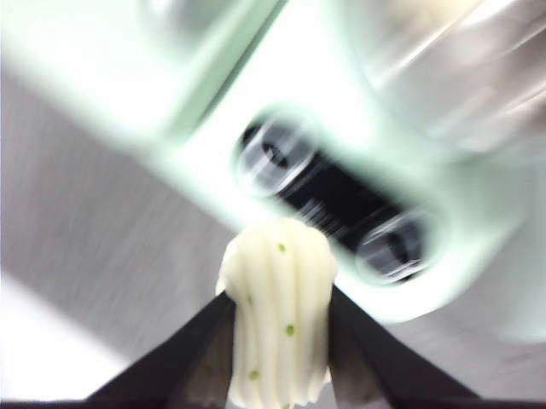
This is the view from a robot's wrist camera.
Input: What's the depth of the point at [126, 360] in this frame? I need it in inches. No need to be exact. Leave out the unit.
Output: 11
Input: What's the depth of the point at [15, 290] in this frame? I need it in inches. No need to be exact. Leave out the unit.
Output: 11
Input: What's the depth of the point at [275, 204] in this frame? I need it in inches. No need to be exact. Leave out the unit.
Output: 9
